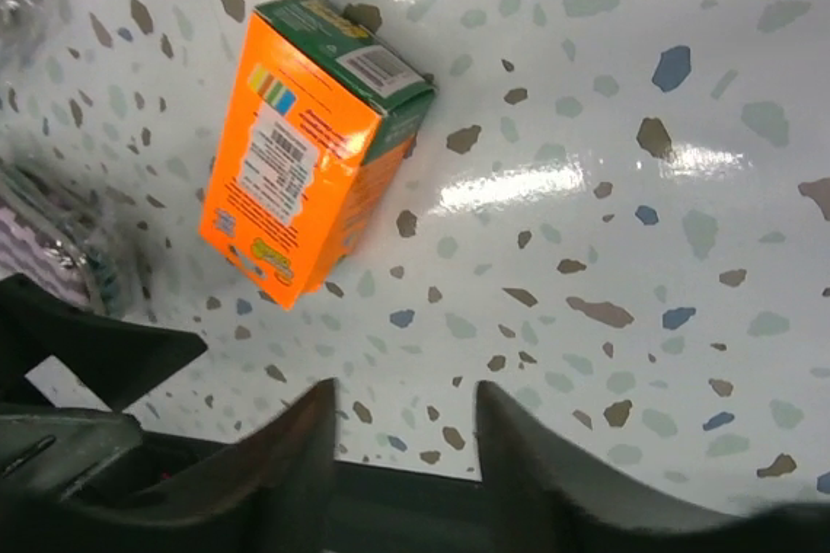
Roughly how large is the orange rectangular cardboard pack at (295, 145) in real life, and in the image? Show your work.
Actual span ≈ 13.6 cm
Opposite edges: (233, 260), (360, 27)
Span in the image = √((360 − 233)² + (260 − 27)²) = 265 px
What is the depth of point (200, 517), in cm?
6.0
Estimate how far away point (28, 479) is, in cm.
24.4
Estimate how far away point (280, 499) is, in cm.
7.9
